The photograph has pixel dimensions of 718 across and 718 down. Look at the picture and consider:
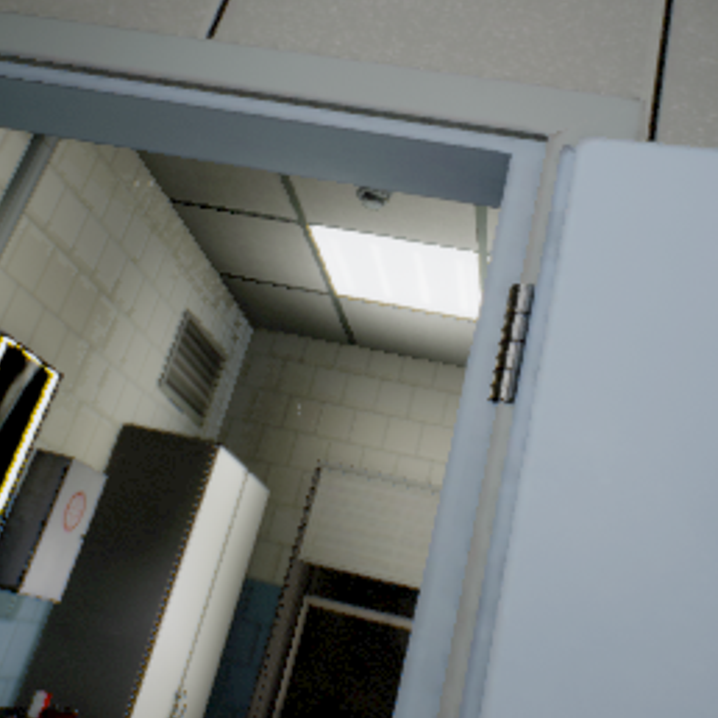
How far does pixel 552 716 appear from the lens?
107cm

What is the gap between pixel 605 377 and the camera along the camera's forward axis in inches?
46.4

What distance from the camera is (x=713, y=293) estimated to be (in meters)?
1.18

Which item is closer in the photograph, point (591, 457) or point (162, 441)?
point (591, 457)

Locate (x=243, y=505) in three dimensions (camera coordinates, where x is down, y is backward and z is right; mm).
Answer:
(814, -5600, -663)

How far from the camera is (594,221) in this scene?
4.12ft

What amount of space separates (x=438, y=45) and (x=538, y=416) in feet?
2.38

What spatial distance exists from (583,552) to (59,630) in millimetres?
4187

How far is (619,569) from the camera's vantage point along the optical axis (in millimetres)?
1100

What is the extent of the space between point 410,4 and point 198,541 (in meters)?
3.87

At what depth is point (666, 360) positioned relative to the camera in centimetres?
117

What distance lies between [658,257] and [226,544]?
4541mm

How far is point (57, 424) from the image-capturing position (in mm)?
4493

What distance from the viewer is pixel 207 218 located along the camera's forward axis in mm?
5146

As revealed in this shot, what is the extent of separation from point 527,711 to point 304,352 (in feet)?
18.9

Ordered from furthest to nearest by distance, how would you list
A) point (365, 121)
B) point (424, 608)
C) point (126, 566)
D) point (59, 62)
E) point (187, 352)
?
1. point (187, 352)
2. point (126, 566)
3. point (59, 62)
4. point (365, 121)
5. point (424, 608)

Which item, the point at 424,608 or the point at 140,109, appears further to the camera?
the point at 140,109

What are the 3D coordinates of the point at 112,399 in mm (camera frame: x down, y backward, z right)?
(169, -4978, -1294)

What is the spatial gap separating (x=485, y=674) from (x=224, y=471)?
408 centimetres

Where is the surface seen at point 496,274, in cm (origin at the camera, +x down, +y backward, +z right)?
(-14, -136, 22)

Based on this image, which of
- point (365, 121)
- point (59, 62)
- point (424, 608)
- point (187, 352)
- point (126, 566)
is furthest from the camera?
point (187, 352)

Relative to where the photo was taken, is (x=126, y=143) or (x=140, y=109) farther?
(x=126, y=143)

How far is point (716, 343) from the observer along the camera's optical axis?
3.80 feet
